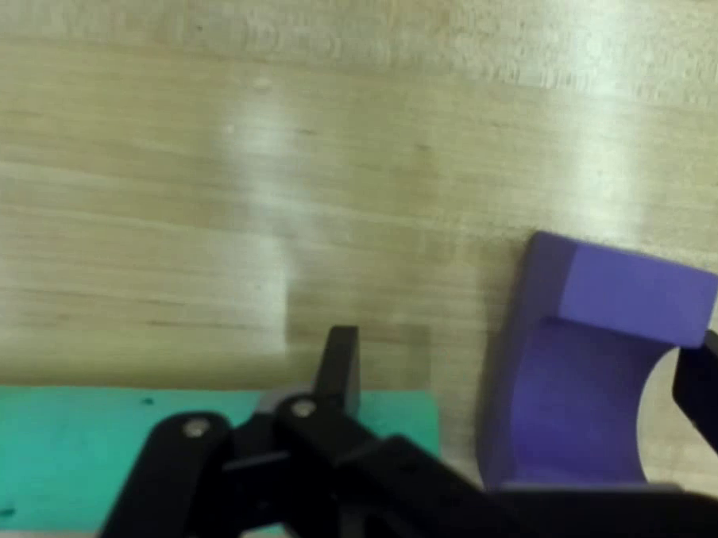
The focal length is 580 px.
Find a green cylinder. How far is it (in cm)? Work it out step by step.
Location: (103, 460)
Edge pixels: (82, 387), (82, 530)
Apparent span = 530 - 387 = 143 px
Actual span ≈ 3.7 cm
Distance from the camera = focal length · actual span / apparent span = 580 · 3.7 / 143 = 15.0 cm
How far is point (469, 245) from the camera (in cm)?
17.6
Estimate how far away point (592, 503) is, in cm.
9.1
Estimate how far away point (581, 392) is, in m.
0.16
